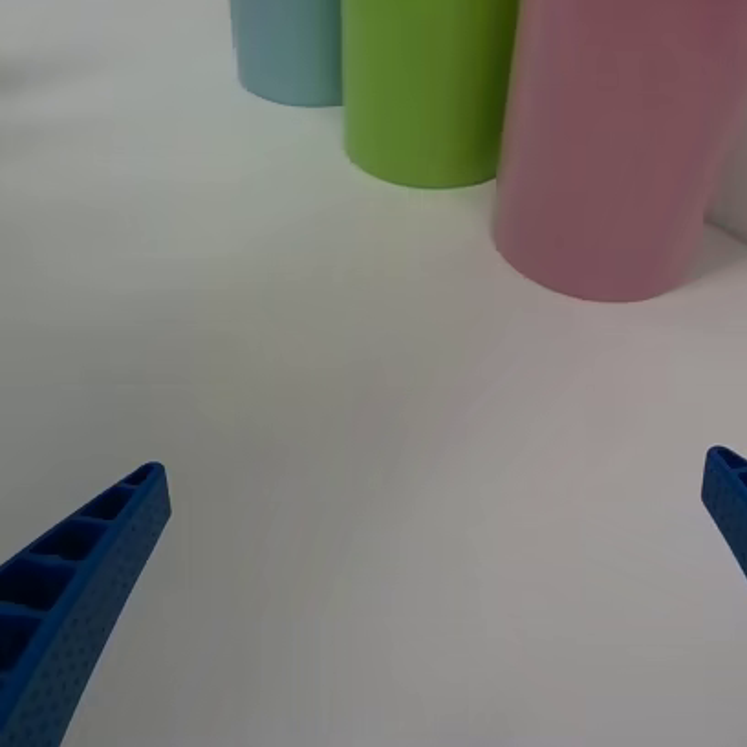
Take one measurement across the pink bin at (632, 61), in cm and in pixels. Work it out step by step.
Real span ~ 14.1 cm
Edges: (512, 89), (743, 115)
Span in the image = sqrt((743 - 512)**2 + (115 - 89)**2) = 232 px
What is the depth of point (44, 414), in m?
0.38
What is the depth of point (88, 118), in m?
0.63
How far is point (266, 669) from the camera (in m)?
0.29
